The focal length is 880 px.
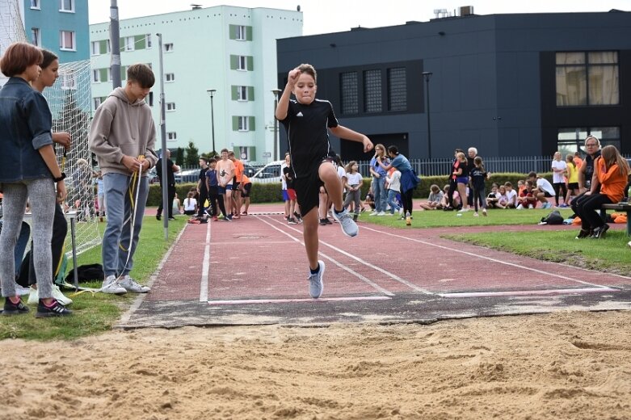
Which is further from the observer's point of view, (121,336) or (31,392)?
(121,336)

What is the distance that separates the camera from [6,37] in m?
11.8

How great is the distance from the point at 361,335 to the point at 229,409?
1992 millimetres

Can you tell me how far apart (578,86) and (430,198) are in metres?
22.8

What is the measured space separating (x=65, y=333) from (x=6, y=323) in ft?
1.76

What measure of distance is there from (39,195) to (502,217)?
1728 centimetres

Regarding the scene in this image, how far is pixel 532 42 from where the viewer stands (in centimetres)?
4806

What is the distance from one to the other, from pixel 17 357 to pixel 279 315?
2.17 meters

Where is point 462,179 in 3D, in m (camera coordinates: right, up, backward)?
(4.08, 0.84, -24.42)

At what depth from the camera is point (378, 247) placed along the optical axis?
1366 centimetres

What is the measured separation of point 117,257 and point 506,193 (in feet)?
71.0

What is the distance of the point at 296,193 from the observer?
7188mm

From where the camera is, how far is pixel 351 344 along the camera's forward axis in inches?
217

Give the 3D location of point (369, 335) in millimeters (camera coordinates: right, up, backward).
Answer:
(354, -821, -5746)

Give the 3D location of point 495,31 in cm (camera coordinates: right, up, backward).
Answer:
(976, 965, -4762)

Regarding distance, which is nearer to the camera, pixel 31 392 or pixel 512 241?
pixel 31 392

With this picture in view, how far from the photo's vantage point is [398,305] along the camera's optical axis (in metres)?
7.09

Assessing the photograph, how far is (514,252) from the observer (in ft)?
40.4

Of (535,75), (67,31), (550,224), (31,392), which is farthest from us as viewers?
(67,31)

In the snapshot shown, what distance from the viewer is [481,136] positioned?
4834cm

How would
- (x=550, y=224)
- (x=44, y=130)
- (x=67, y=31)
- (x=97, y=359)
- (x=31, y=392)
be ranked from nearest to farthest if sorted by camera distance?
(x=31, y=392)
(x=97, y=359)
(x=44, y=130)
(x=550, y=224)
(x=67, y=31)

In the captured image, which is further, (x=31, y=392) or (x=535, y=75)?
(x=535, y=75)

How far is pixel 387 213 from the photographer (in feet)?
86.5
